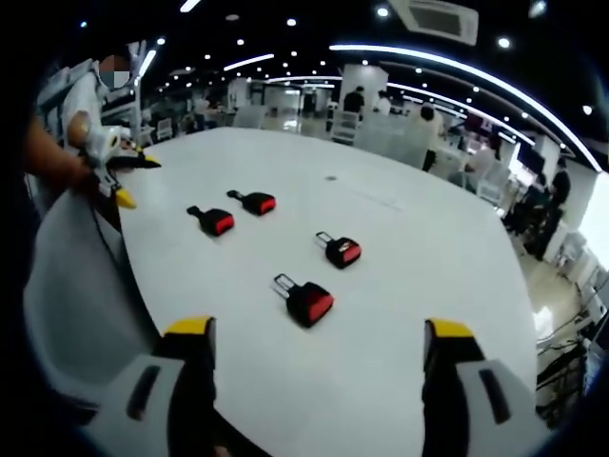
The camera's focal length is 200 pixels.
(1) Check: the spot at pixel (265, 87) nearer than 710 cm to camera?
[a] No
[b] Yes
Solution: [b] Yes
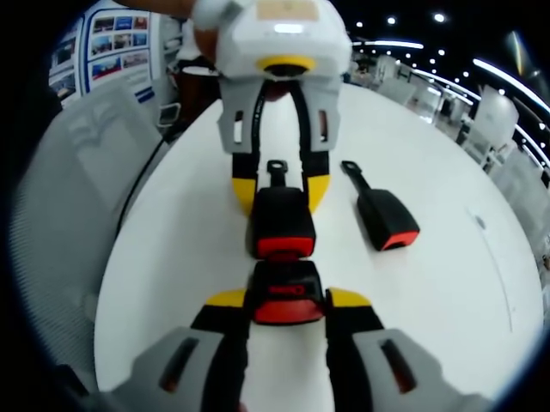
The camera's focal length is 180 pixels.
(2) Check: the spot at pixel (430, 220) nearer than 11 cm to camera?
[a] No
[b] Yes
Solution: [a] No
